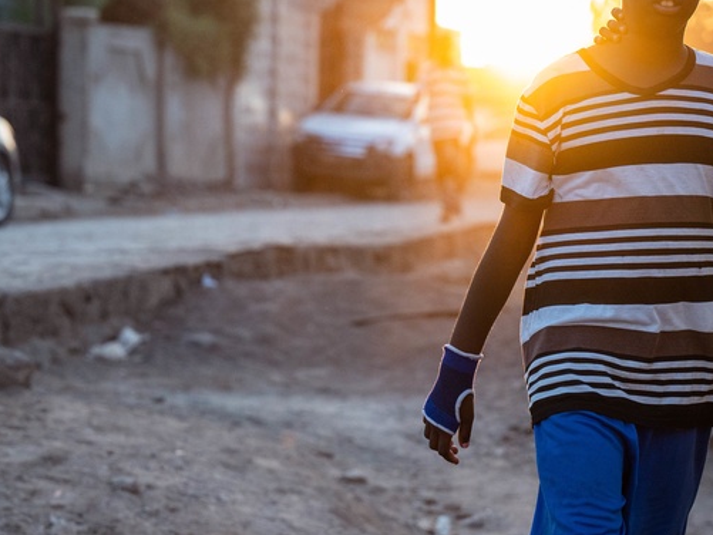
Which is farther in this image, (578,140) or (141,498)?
(141,498)

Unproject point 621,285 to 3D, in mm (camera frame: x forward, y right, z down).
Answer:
(2719, 465, 31)

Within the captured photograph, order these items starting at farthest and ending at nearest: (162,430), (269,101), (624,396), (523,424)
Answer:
(269,101)
(523,424)
(162,430)
(624,396)

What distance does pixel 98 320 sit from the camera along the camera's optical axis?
9.35 m

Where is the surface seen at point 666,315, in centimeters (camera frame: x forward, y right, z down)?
(273, 55, 8)

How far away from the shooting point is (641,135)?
9.01 ft

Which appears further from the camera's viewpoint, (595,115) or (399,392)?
(399,392)

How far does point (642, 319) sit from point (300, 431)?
4.80m

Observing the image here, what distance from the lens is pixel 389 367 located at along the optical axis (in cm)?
971

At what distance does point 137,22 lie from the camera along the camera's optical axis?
2431 centimetres

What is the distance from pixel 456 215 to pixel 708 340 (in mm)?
15252

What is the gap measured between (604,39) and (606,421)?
0.71 metres

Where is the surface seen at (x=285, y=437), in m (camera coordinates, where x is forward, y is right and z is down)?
(7.10, -0.33, 0.78)

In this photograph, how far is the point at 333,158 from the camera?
78.2 feet

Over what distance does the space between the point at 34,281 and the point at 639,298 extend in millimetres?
6794

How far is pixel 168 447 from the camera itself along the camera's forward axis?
6.16m

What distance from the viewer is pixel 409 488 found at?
681 cm

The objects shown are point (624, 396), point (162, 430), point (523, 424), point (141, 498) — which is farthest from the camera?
point (523, 424)

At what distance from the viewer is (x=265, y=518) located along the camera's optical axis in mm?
5565

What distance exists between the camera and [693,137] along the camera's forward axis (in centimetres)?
279

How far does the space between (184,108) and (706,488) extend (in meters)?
18.1

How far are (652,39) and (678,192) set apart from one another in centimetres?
28

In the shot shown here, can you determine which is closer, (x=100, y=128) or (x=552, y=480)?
(x=552, y=480)
